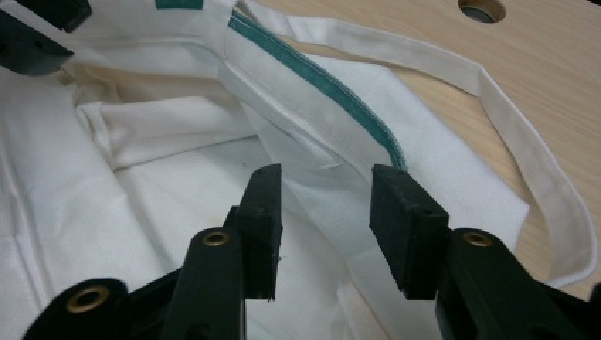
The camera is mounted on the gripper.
So how far away from us is the white strap at pixel column 526, row 142 in this picture? Tell me briefly.
Answer:
About 240 mm from the camera.
Where along the depth axis is the bag at pixel column 143, row 176, counting from the camera? Tell me briefly.
Answer:
221 mm.
I wonder if the surface at column 390, row 224 is further away from the camera than the surface at column 597, row 169. Reply YES or NO.
Answer:
NO
What's the length of the vector from the white strap at pixel column 526, row 142 to the bag at pixel column 143, row 176? Tell me briefly.
Answer:
Around 292 mm.
